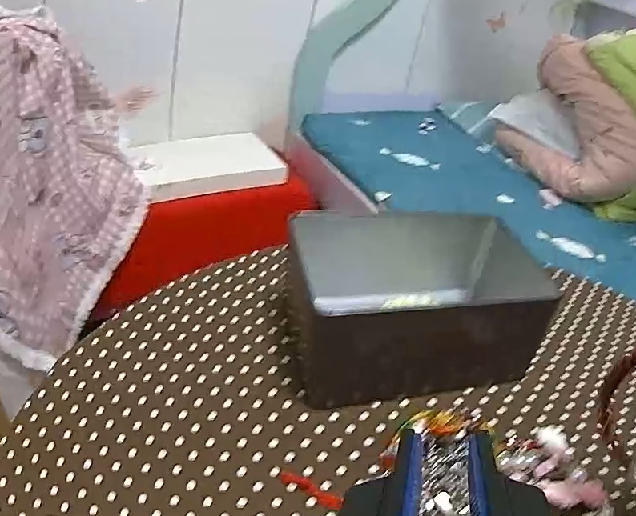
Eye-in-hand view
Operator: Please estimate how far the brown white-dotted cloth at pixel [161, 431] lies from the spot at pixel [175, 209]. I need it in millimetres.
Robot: 999 mm
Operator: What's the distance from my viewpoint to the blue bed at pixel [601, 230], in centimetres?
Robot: 113.8 cm
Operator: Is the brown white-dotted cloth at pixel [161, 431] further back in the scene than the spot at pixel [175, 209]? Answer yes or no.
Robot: no
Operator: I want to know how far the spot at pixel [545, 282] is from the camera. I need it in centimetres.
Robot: 26.5 cm
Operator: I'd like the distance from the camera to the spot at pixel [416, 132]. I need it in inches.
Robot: 60.0 in
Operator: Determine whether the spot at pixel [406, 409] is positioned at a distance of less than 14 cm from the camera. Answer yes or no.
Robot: no
